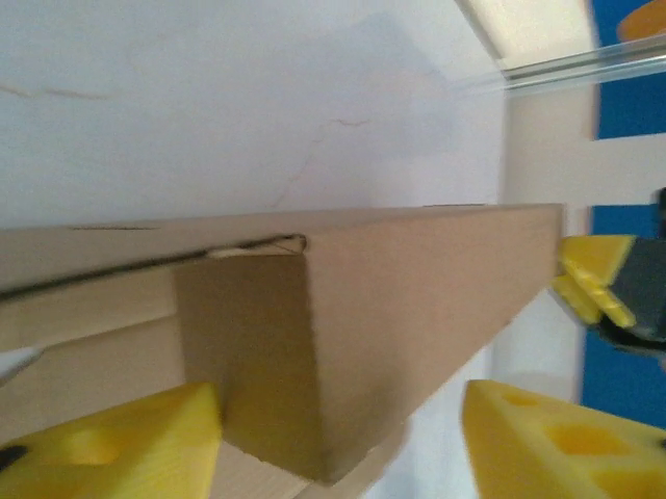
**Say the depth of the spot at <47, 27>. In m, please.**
About 0.171 m.

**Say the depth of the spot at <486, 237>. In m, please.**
About 0.151 m.

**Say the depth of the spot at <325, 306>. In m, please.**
About 0.079 m.

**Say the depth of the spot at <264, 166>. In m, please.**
About 0.272 m.

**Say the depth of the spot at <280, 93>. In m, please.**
About 0.280 m.

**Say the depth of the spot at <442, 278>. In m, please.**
About 0.122 m.

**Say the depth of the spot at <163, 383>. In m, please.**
About 0.219 m.

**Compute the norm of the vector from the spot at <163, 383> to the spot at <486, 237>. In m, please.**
About 0.180 m.

